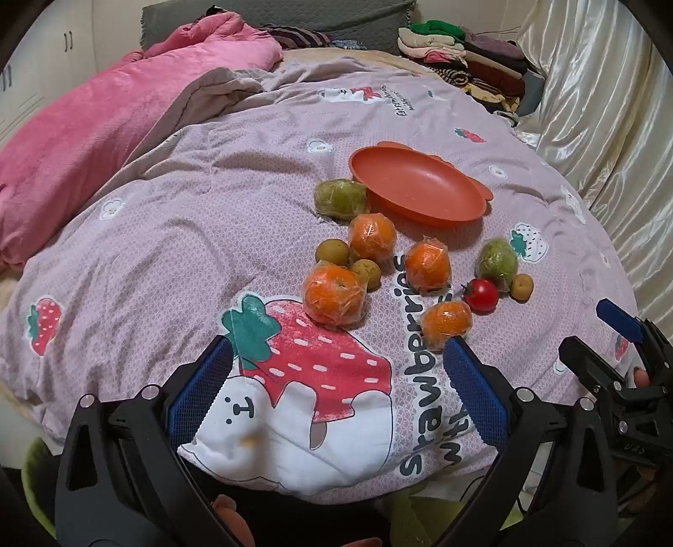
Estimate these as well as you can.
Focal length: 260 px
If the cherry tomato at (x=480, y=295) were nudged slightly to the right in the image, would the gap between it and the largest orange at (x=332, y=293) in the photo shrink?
No
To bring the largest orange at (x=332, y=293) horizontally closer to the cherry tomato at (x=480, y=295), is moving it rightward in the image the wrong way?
No
